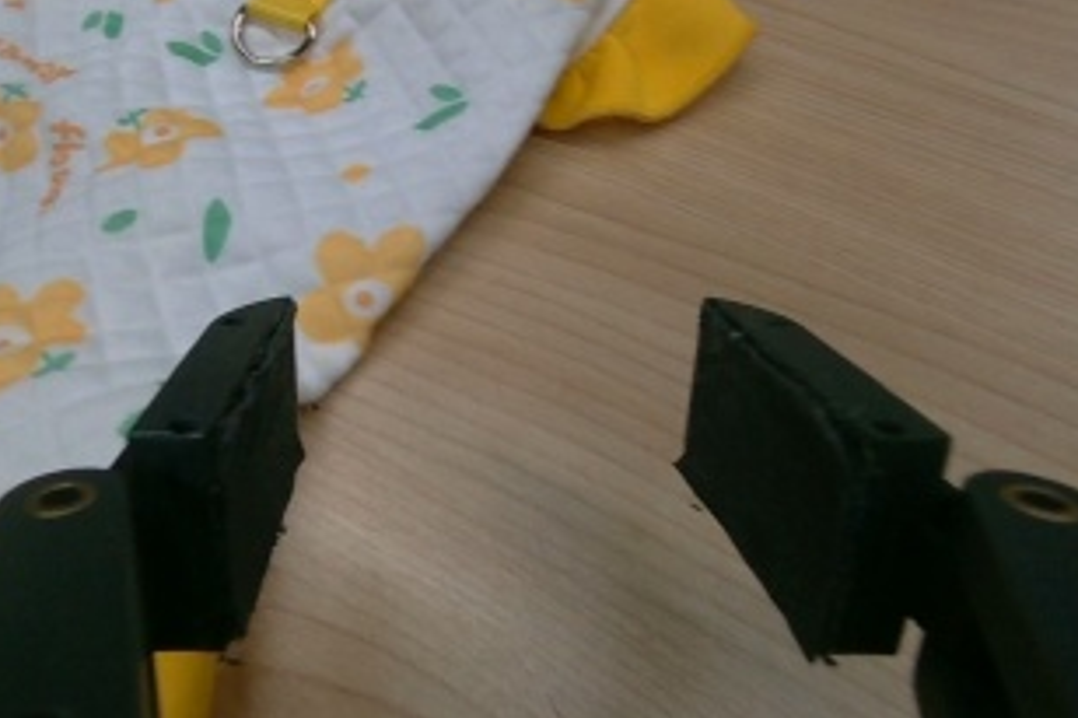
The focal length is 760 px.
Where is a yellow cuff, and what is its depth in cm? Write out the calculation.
Pixel: (673, 40)
Endpoints: (607, 37), (689, 103)
Apparent size = √((689 − 607)² + (103 − 37)²) = 105 px
True size ≈ 2.6 cm
Depth = focal length × true size ÷ apparent size = 760 × 2.6 ÷ 105 = 18.8 cm
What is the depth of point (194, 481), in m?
0.07
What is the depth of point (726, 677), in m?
0.12
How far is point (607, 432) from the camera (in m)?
0.14
